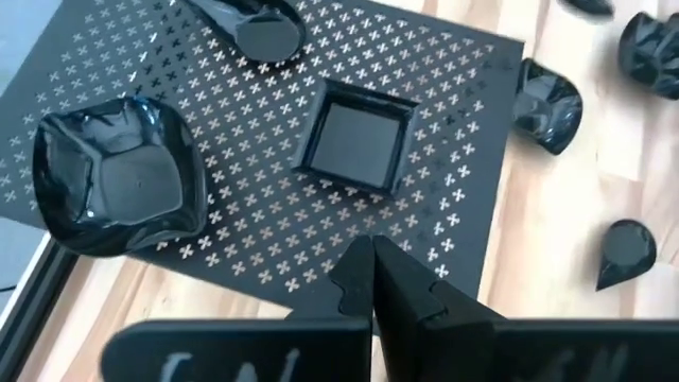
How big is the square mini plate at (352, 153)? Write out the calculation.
Actual span ≈ 6.0 cm
Edges: (308, 124), (406, 151)
Span in pixels = √((406 - 308)² + (151 - 124)²) = 102 px
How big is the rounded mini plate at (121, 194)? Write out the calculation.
Actual span ≈ 8.6 cm
Edges: (36, 196), (200, 157)
Span in pixels = √((200 - 36)² + (196 - 157)²) = 169 px
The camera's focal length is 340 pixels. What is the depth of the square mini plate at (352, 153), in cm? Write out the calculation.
Distance from the camera = focal length × actual span / span in pixels = 340 × 6.0 / 102 = 20.0 cm
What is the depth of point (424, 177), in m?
0.213
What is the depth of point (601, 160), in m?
0.367
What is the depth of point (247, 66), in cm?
23.0
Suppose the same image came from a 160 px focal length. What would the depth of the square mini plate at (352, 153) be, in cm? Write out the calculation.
Distance from the camera = focal length × actual span / span in pixels = 160 × 6.0 / 102 = 9.4 cm
